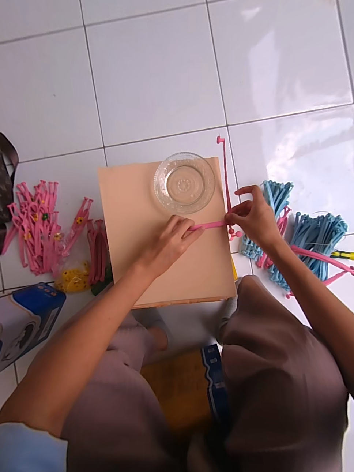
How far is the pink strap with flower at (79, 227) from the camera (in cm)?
65.0
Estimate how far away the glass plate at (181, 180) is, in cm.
40.9
